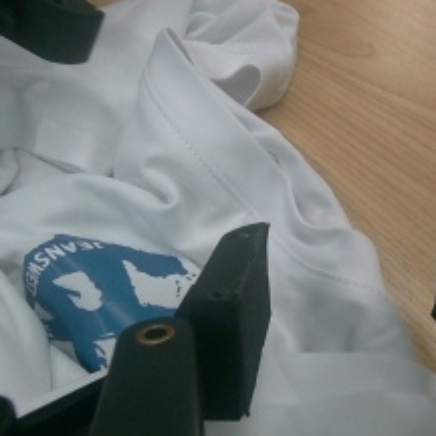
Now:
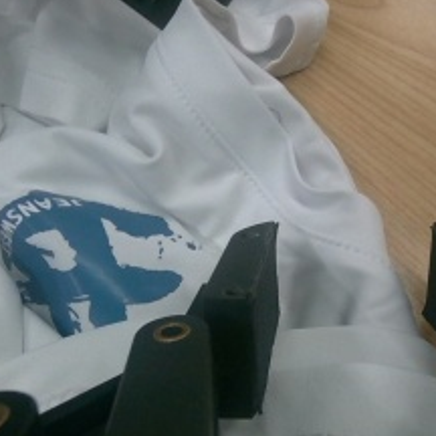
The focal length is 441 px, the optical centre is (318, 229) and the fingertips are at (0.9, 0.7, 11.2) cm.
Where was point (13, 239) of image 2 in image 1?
[39, 280]
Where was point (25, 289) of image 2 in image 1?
[48, 326]
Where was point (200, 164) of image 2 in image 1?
[209, 206]
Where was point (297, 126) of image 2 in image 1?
[292, 166]
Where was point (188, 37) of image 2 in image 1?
[182, 87]
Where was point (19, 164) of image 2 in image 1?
[42, 209]
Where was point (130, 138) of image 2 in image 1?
[144, 182]
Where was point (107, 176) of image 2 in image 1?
[125, 219]
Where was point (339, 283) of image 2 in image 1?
[341, 315]
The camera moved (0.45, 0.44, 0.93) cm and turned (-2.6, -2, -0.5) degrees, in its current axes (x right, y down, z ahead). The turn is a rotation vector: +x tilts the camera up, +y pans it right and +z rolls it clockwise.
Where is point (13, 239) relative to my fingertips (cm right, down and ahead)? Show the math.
Same point in image 1: (39, 280)
Lens distortion: small
Without the rotation = (39, 280) rotated by (2.6, 2, 0.5) degrees = (61, 257)
Shift in x = 61 − 13 = 48 px
Pixels from centre = 61 − 318 = -257 px
Depth = (focal length × move right − pixels from centre × move ahead) / shift = (441 × 0.45 − (-257) × 0.93) / 48 = (198.45 − (-239.01)) / 48 = 437.46 / 48 = 9.1 cm
Right of the camera = (x − centre x) × depth / focal length = (13 − 318) × 9.1 / 441 = -6.3 cm
Down from the camera = (y − centre y) × depth / focal length = (239 − 229) × 9.1 / 441 = 0.2 cm
From the fingertips = (right, down, depth) − fingertips = (-6.3, 0.2, 9.1) − (0.9, 0.7, 11.2) = (-7.2, -0.5, -2.1) cm
Between the fingers? no
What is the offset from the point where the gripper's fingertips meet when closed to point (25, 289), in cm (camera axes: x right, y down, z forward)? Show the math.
Same point in image 1: (48, 326)
Lens distortion: small
Without the rotation = (48, 326) rotated by (2.6, 2, 0.5) degrees = (70, 301)
Shift in x = 70 − 25 = 45 px
Pixels from centre = 70 − 318 = -248 px
Depth = (focal length × move right − pixels from centre × move ahead) / shift = (441 × 0.45 − (-248) × 0.93) / 45 = (198.45 − (-230.64)) / 45 = 429.09 / 45 = 9.5 cm
Right of the camera = (x − centre x) × depth / focal length = (25 − 318) × 9.5 / 441 = -6.3 cm
Down from the camera = (y − centre y) × depth / focal length = (289 − 229) × 9.5 / 441 = 1.3 cm
From the fingertips = (right, down, depth) − fingertips = (-6.3, 1.3, 9.5) − (0.9, 0.7, 11.2) = (-7.2, 0.6, -1.7) cm
Between the fingers? no
